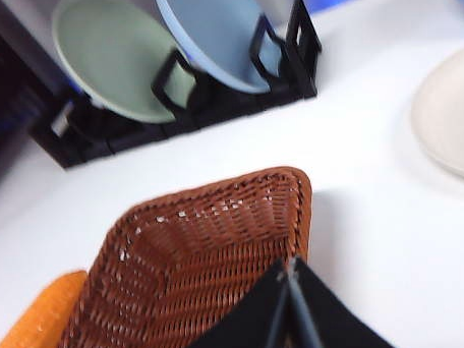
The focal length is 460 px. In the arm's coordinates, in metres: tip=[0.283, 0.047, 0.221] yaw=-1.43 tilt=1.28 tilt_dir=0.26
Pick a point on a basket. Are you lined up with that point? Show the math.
Basket: pixel (182, 256)
Going straight down, the gripper lands: below the picture
Gap right in the picture: about -0.177 m
Gap up in the picture: about 0.215 m
Picture right, in the arm's axes = (cos(yaw), sin(yaw)) = (cos(-1.43), sin(-1.43)) = (0.140, -0.990)
Picture up, in the arm's axes = (-sin(yaw), cos(yaw)) = (0.990, 0.140)
Move = gap right * picture right + gap up * picture up = -0.177 * (0.140, -0.990) + 0.215 * (0.990, 0.140) = (0.188, 0.205) m
Goal = tip + move = (0.283, 0.047) + (0.188, 0.205) = (0.471, 0.252) m
Distance to move = sqrt(0.188^2 + 0.205^2) = 0.278 m
Lined up (within 0.02 m)? 0.278 >= 0.02, so no
